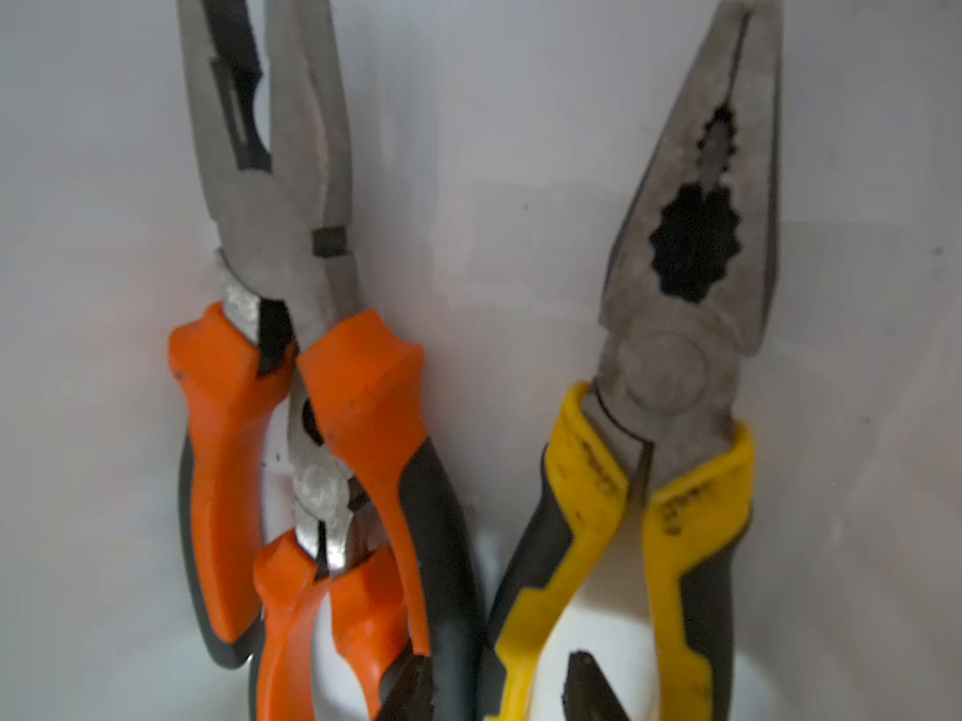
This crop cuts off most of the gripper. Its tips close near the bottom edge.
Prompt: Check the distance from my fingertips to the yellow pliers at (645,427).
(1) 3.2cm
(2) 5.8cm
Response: 2

